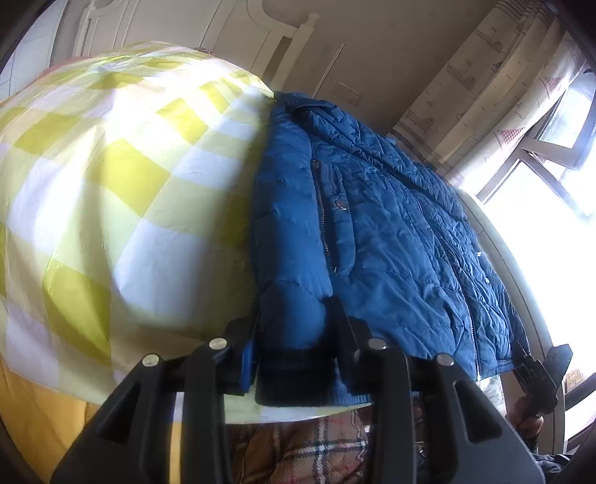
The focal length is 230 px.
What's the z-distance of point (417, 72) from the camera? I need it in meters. Measured from the camera, point (417, 72) is 0.906 meters away.
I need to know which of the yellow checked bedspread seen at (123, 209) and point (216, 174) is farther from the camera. In this photo, of the yellow checked bedspread seen at (123, 209) and point (216, 174), the more distant one is point (216, 174).
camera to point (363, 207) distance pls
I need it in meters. The z-distance from the camera to point (363, 207) is 0.220 meters.
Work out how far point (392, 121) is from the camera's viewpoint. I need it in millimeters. From where the picture was taken, point (392, 121) is about 1164 millimeters away.
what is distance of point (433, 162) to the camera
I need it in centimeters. Point (433, 162) appears at a camera distance of 84.3 centimeters.
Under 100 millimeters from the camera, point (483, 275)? nope
